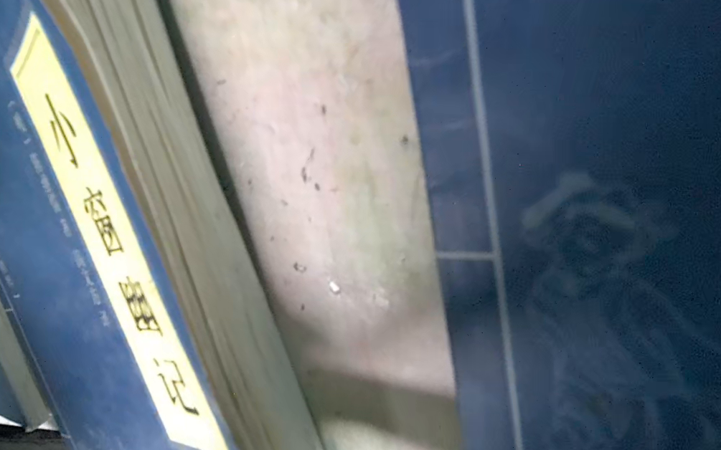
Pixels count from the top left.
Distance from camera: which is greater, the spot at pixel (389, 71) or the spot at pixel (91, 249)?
the spot at pixel (91, 249)
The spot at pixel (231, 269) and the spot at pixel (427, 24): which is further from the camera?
the spot at pixel (231, 269)
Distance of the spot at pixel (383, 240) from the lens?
8.6cm
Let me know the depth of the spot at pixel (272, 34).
8.4cm
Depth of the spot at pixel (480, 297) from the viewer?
7.6cm
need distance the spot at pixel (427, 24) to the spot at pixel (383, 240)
3.4cm
